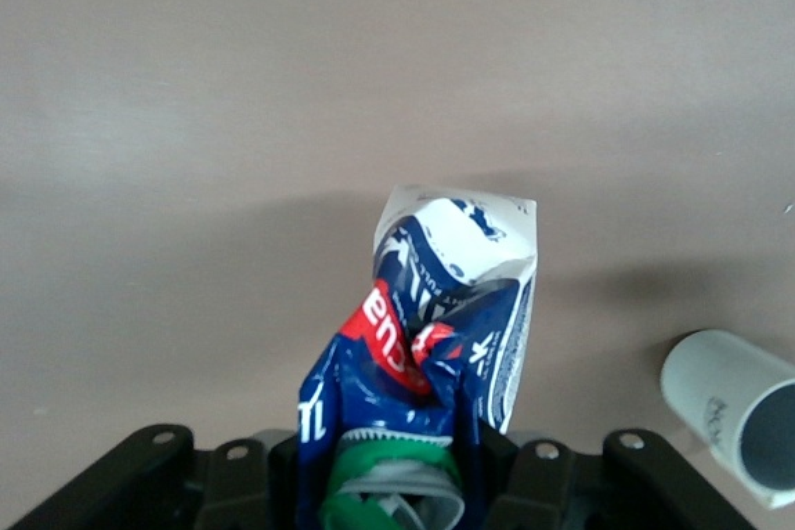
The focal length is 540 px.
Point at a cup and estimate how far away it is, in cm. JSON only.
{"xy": [772, 422], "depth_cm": 39.5}
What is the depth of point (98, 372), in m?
0.38
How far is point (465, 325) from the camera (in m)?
0.14
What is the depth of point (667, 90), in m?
0.39
